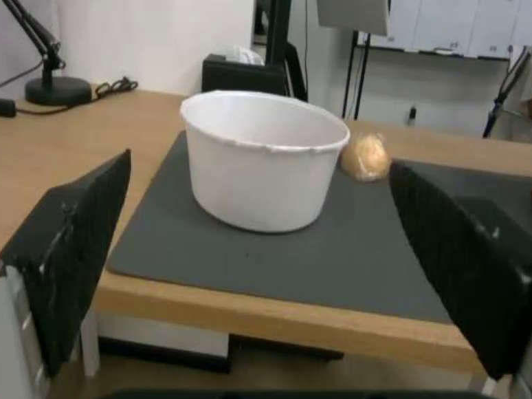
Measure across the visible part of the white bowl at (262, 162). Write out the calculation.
Actual size ~ 17.9 cm
Edges: (188, 150), (332, 174)
Size in the image = sqrt((332 - 188)**2 + (174 - 150)**2) = 146 px
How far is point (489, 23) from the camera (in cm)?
275.4
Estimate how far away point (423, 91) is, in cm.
308.3
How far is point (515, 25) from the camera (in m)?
2.748
